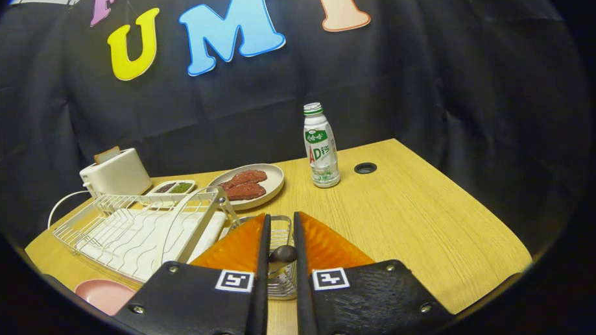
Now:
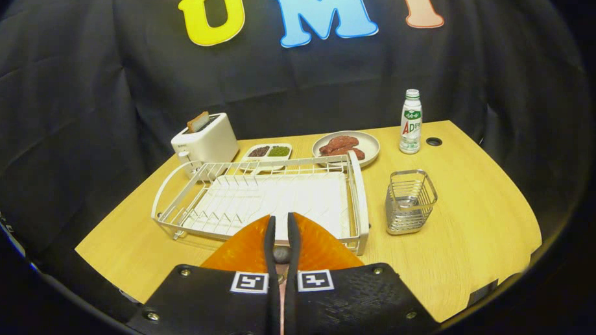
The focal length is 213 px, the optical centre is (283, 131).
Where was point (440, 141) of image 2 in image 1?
[375, 167]
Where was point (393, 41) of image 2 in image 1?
[307, 51]
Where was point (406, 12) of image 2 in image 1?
[323, 16]
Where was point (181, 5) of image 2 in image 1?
[109, 39]
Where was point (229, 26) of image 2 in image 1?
[143, 59]
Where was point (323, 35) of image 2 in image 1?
[227, 57]
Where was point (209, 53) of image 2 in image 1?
[130, 87]
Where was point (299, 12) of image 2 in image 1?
[204, 35]
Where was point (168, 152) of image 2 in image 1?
hidden
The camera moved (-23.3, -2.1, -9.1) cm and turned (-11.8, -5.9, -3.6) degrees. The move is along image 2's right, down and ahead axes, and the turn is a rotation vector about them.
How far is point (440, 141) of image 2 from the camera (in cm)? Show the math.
Match in image 1: (375, 167)
Lens distortion: too large to triangulate
Depth ≈ 53.8 cm
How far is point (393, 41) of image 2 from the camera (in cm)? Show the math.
Match in image 1: (307, 51)
Lens distortion: too large to triangulate
Depth ≈ 60.2 cm
